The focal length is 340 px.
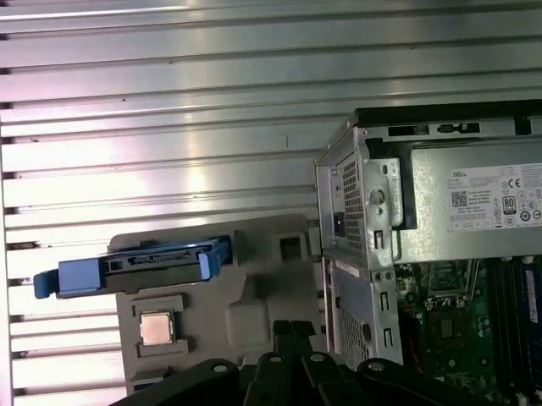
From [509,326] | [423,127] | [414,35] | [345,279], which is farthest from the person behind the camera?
[414,35]

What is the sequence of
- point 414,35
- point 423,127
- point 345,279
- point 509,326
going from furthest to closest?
point 414,35 > point 509,326 > point 345,279 > point 423,127

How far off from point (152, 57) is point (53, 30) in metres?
0.12

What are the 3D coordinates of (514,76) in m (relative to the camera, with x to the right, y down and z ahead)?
(0.292, -0.155, 0.395)

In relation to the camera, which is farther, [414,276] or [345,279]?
[414,276]

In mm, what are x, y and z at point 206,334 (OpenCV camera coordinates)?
(-68, 139, 363)

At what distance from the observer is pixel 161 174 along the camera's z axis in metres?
0.38

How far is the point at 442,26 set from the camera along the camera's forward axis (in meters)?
0.40

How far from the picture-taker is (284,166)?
38.3cm

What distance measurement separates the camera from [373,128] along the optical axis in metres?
0.21

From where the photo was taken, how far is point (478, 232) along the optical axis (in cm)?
22.3

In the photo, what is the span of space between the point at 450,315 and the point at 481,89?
0.27 m

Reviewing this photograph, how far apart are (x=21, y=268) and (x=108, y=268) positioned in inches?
9.00

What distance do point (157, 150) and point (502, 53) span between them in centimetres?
42.2

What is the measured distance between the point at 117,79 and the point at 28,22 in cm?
12.3

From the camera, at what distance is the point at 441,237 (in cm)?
22.2

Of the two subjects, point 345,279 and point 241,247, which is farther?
point 241,247

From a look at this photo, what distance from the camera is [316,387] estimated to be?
92 mm

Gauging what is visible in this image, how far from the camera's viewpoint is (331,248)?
1.168 ft

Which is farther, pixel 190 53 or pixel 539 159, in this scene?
pixel 190 53

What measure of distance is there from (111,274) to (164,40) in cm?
29.2

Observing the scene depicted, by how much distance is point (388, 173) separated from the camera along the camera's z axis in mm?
211

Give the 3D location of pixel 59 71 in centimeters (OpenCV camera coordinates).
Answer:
(-24.1, -15.6, 38.3)
